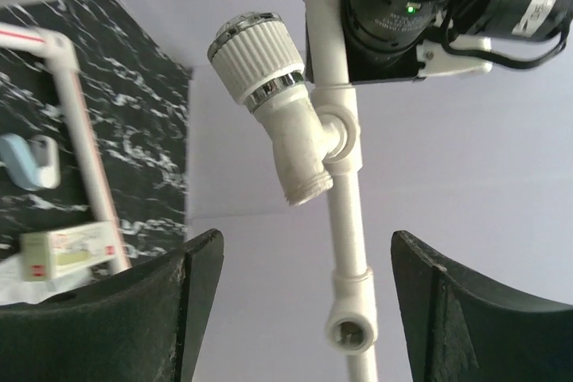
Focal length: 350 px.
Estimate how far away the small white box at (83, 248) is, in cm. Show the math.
True size: about 11.2 cm
Edges: (23, 258), (117, 244)
Size in the image = sqrt((117 - 23)^2 + (258 - 244)^2) = 95 px
Distance = focal length * true size / size in the image = 350 * 11.2 / 95 = 41.3 cm
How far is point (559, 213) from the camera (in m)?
0.699
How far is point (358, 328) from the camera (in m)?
0.264
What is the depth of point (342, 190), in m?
0.261
